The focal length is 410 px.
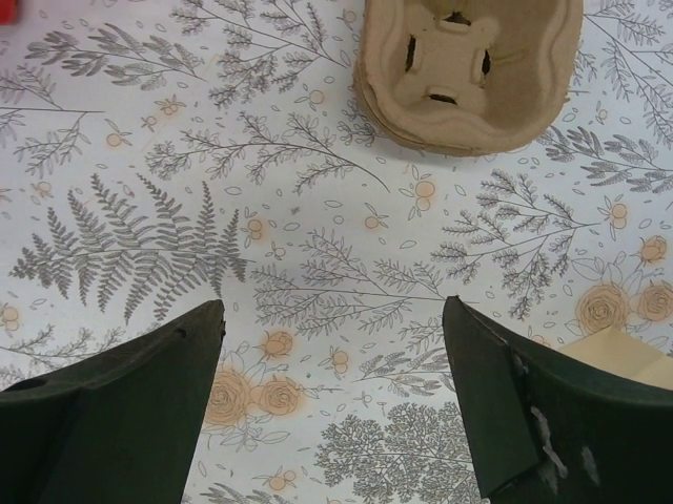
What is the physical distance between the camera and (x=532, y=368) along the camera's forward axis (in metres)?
0.09

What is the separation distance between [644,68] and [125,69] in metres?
0.34

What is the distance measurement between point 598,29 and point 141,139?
1.014 ft

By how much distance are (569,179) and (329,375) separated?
215mm

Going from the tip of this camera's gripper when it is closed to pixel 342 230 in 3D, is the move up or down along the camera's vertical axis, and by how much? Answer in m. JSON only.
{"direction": "up", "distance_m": 0.037}

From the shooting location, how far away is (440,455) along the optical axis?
30.4 centimetres

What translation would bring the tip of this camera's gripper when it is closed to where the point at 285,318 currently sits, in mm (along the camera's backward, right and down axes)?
(-137, -34, 24)

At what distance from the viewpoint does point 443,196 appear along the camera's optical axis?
280 mm

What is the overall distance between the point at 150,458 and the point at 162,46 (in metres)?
0.26

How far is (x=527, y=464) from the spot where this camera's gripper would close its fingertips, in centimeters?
8.0

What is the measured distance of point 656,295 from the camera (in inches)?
11.60

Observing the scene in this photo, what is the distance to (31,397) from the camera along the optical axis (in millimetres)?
61

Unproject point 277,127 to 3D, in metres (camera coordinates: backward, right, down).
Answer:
(-0.270, -0.039, -0.085)

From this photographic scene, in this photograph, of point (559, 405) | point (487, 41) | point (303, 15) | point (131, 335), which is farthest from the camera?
point (131, 335)

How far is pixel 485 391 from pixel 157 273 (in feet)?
0.77

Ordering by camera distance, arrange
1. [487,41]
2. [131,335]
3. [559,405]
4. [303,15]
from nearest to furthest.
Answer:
[559,405] < [487,41] < [303,15] < [131,335]

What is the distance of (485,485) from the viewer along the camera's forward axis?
4.28 inches

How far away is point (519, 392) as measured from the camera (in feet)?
0.29

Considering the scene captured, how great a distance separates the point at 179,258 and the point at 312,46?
0.17m

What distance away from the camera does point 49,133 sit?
0.26m

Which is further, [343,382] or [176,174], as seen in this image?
[343,382]

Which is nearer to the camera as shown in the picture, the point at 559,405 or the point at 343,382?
the point at 559,405

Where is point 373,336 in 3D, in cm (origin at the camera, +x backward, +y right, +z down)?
(-29.0, 2.6, 5.6)

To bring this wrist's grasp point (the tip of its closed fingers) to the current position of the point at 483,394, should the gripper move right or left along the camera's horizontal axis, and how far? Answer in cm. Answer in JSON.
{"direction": "right", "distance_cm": 4.1}

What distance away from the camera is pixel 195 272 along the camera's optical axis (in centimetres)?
28.0

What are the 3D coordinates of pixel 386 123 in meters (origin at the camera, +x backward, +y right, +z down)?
(-0.208, 0.025, -0.067)

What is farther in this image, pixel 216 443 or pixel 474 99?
pixel 216 443
